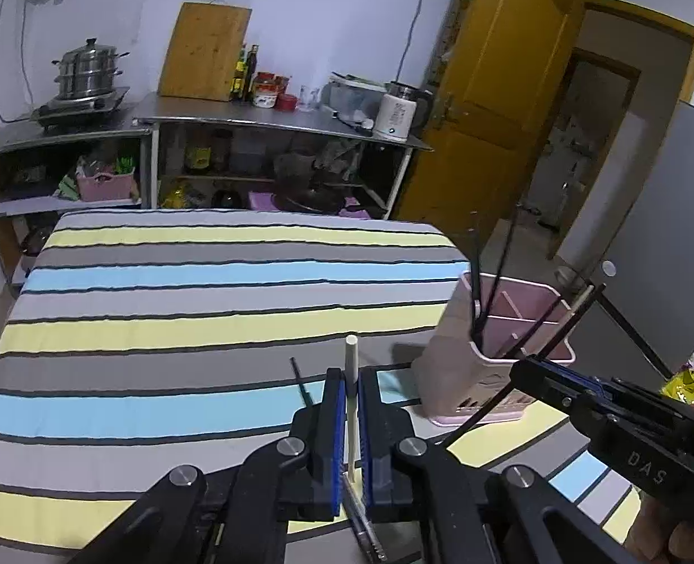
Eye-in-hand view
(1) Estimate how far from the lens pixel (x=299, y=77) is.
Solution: Roughly 140.2 centimetres.
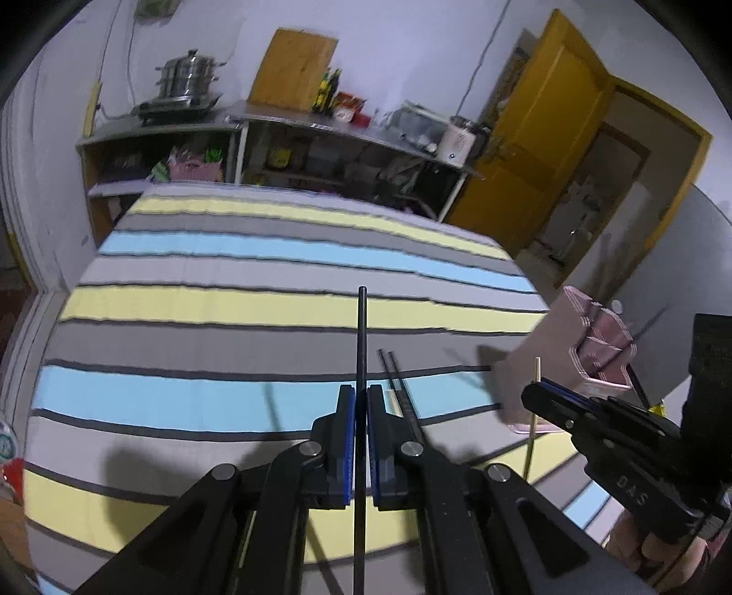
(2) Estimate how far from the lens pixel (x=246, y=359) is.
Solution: Roughly 22.6 centimetres.
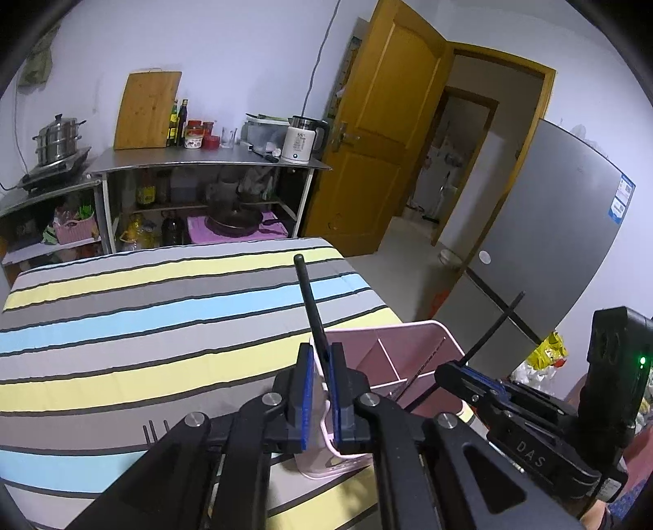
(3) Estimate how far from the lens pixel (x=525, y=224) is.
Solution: Roughly 71.5 centimetres.
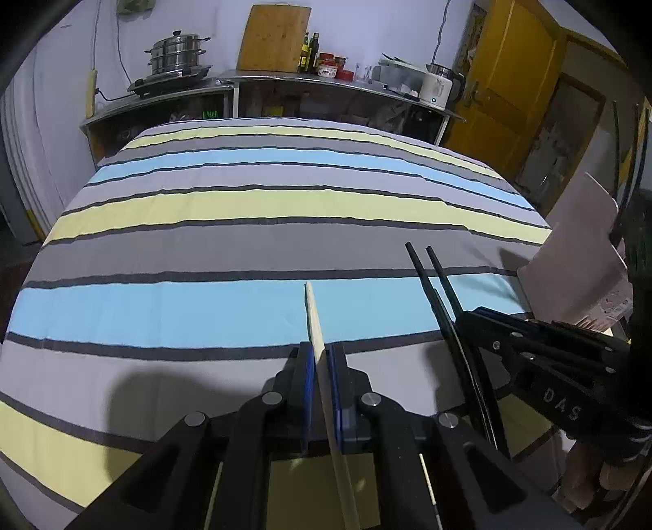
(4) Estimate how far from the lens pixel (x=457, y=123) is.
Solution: Roughly 103.6 centimetres.
